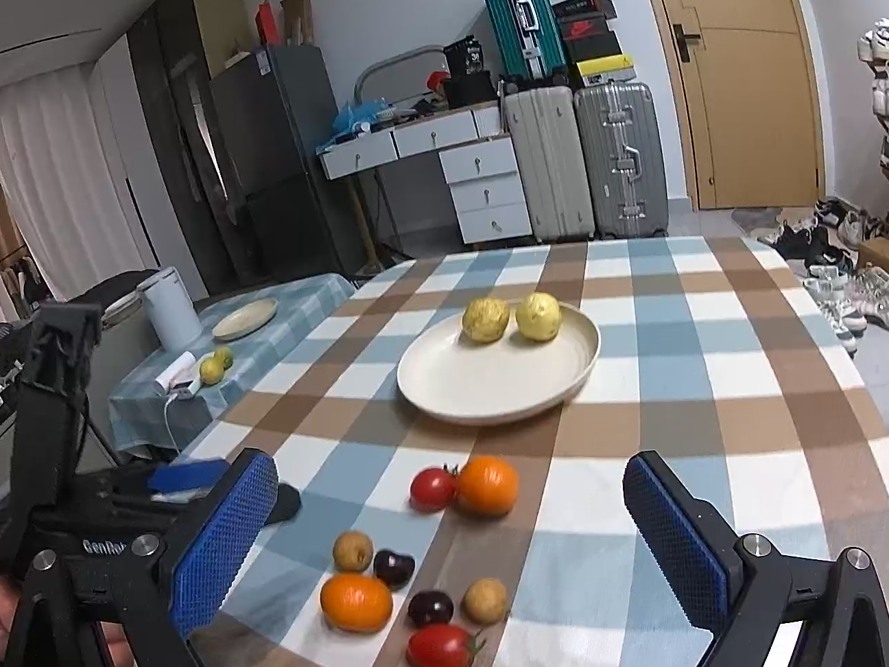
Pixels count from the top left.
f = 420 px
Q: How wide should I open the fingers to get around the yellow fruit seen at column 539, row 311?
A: roughly 1.8in
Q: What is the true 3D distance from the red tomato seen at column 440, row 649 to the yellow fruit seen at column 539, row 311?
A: roughly 12.5in
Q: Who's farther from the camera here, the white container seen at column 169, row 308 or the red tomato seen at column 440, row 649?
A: the white container
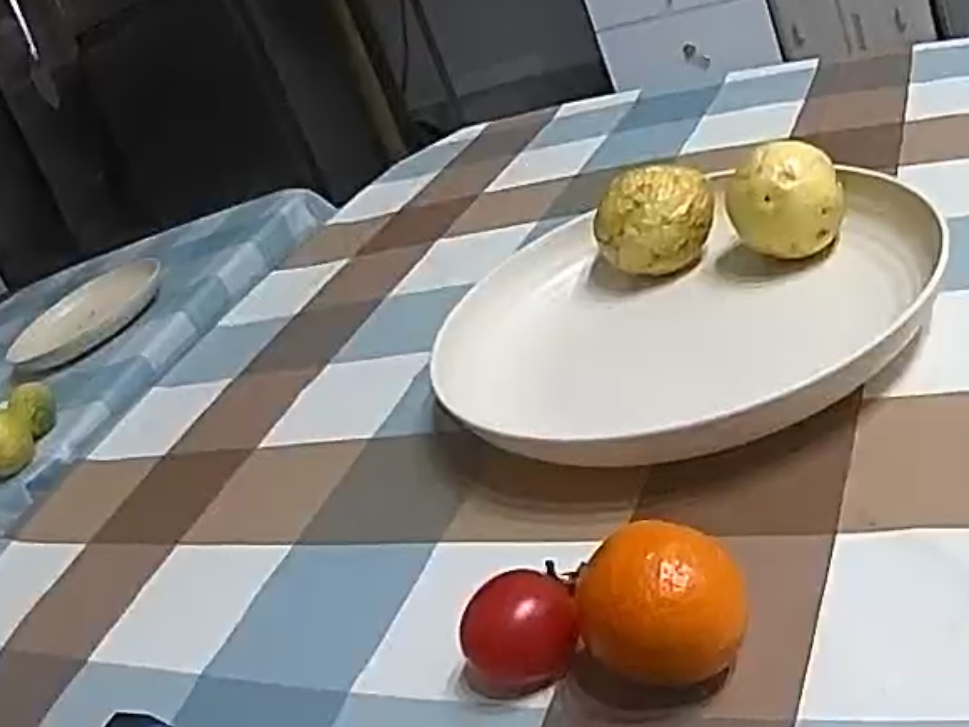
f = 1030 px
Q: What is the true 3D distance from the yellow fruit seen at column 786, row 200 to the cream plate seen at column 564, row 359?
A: roughly 4.2in
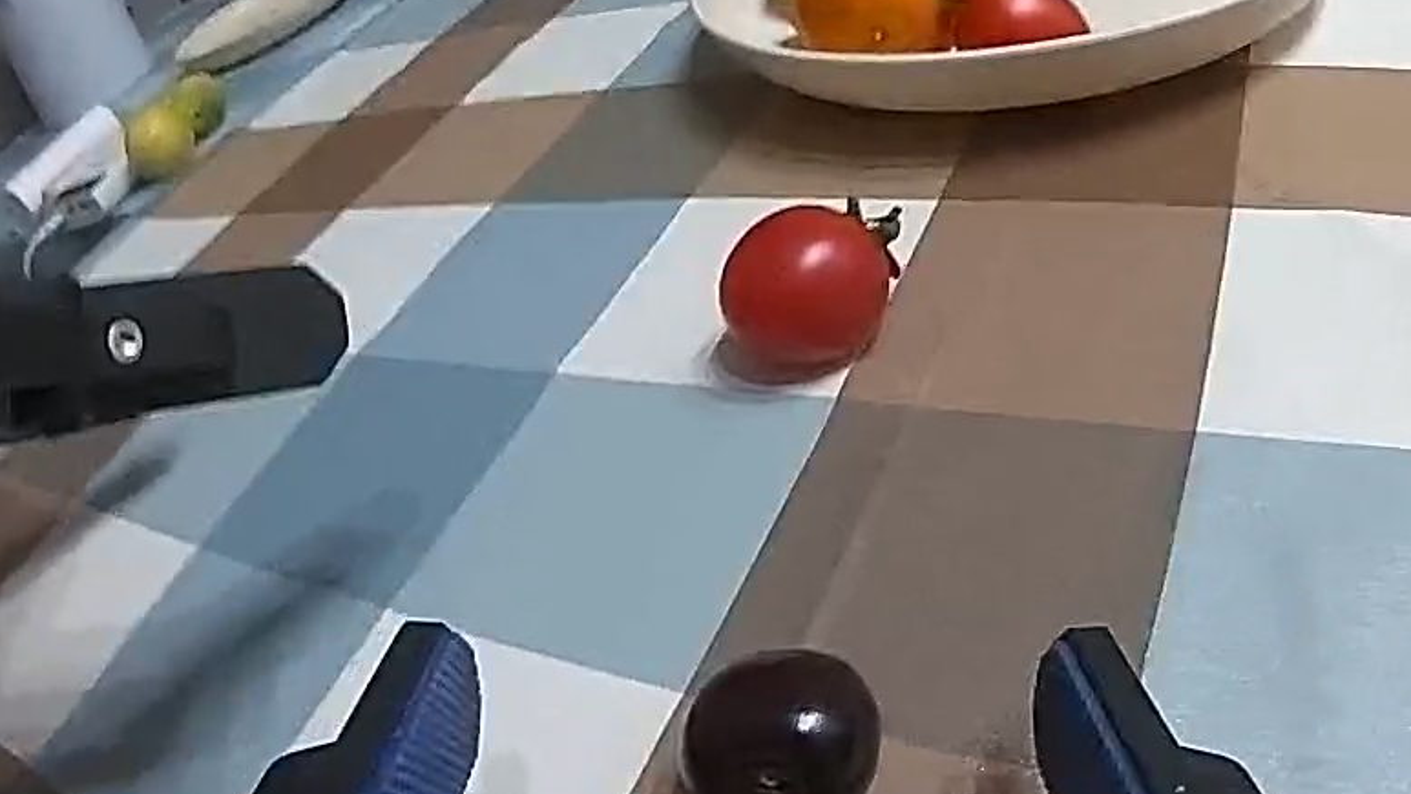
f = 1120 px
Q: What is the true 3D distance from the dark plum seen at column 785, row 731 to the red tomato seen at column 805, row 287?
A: roughly 3.5in
